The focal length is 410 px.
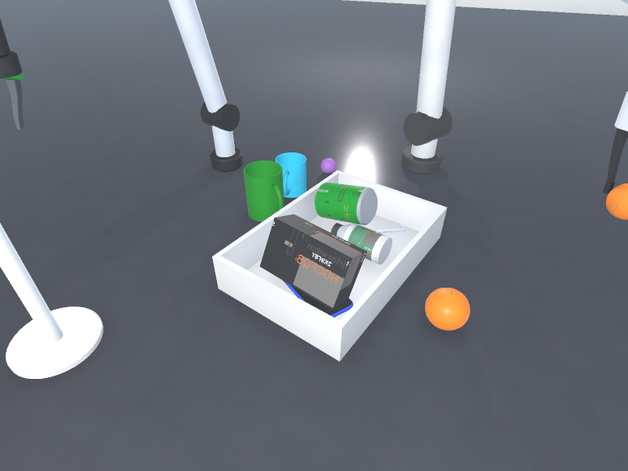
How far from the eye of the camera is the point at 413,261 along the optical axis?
74.9cm

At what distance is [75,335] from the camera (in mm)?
628

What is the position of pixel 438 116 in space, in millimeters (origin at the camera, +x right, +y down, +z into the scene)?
(306, -294, 1006)

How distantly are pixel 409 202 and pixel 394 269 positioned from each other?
227 mm

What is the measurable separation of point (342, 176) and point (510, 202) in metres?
0.41

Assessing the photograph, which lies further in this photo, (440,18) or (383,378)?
(440,18)

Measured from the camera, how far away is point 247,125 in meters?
1.33

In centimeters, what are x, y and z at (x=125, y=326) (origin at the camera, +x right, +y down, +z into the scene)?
(-30.6, 14.8, 66.0)

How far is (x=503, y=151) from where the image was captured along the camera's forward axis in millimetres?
1178

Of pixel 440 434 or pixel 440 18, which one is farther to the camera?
pixel 440 18

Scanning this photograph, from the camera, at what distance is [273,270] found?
27.62 inches

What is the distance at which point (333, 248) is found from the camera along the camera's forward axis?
0.64 meters

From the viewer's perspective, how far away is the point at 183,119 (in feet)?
4.50

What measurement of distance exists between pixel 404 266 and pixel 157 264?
0.46m

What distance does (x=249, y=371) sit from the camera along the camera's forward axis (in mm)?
593

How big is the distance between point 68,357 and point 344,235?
0.49 metres

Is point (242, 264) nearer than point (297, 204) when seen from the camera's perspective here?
Yes
